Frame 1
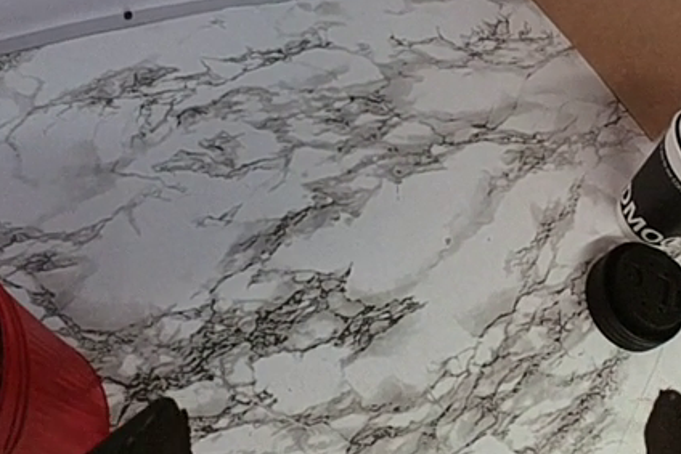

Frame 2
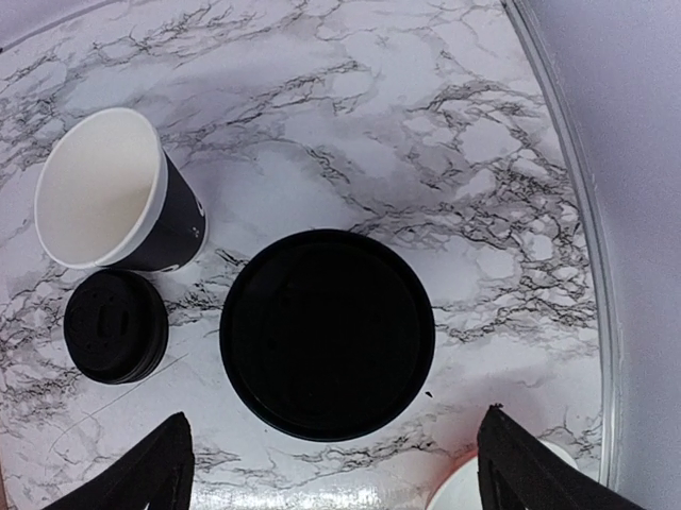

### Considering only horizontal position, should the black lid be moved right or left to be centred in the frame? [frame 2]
Right

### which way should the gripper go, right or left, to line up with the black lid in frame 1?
Right

